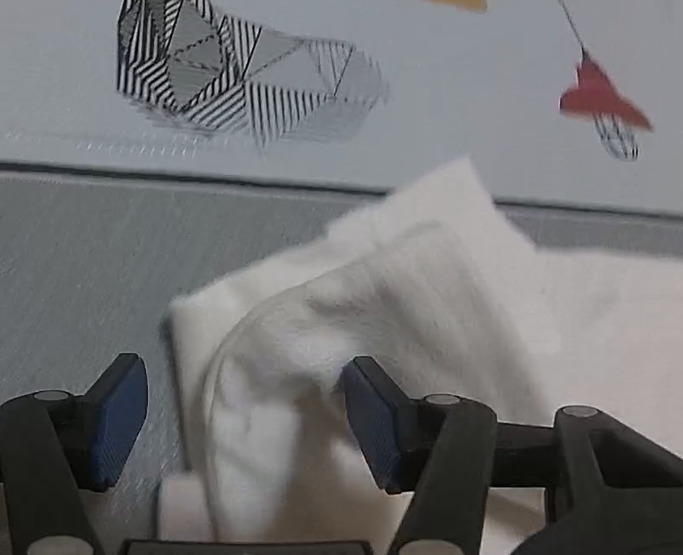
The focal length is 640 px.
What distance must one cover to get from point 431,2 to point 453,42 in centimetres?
3.0

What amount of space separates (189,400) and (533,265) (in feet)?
0.533

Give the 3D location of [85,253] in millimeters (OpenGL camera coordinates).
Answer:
(-92, 8, -215)

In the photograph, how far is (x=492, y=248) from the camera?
27.1 centimetres

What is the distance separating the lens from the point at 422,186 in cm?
27.0

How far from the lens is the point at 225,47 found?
273mm

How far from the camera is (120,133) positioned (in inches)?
9.39

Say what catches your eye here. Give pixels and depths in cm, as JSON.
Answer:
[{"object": "white garment", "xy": [562, 328], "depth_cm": 27.1}]

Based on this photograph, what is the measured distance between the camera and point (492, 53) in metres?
0.339

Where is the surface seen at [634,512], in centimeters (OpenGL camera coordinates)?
(3.7, -3.0, -7.0)

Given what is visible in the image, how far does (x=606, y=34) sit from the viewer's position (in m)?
0.398

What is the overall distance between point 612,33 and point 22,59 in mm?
381

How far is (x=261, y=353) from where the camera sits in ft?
0.618

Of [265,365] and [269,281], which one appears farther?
[269,281]

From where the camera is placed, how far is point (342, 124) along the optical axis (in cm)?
27.9

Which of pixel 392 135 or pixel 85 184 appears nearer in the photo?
pixel 85 184

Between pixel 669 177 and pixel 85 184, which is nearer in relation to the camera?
pixel 85 184

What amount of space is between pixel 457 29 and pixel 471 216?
5.06 inches
